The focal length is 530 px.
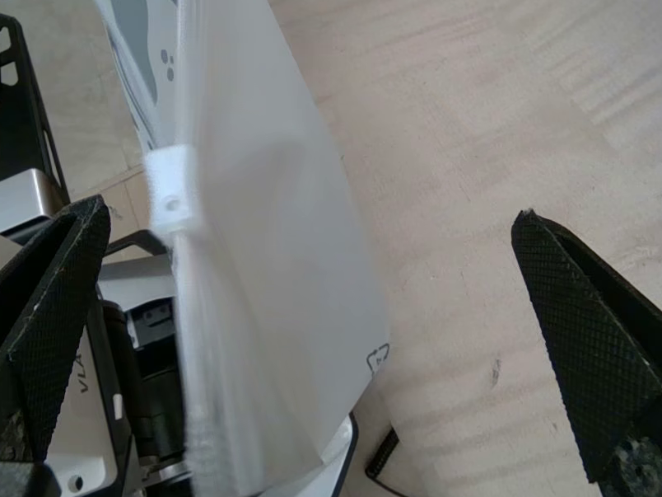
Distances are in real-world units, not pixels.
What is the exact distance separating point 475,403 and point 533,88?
0.463ft

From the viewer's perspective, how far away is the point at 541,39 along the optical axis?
25.6cm

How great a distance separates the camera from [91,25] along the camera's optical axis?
1364 mm

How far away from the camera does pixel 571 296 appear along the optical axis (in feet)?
0.34

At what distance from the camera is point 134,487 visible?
40.1 cm

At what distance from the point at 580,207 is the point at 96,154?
121.6 centimetres

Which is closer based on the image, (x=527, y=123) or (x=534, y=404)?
(x=534, y=404)

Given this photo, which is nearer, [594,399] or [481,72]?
[594,399]

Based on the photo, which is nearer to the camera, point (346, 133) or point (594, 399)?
point (594, 399)

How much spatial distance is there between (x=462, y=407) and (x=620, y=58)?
6.64 inches

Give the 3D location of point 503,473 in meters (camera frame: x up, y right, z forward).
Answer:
(-0.082, 0.062, 0.204)

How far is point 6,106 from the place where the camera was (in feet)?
1.62

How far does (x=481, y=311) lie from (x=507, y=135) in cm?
8.0

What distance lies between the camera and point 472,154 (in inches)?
9.56

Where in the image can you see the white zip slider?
[172,189]

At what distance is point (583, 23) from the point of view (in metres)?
0.26

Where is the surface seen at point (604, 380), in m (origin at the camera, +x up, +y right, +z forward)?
(-0.021, 0.044, 0.092)

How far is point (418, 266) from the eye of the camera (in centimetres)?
23.0
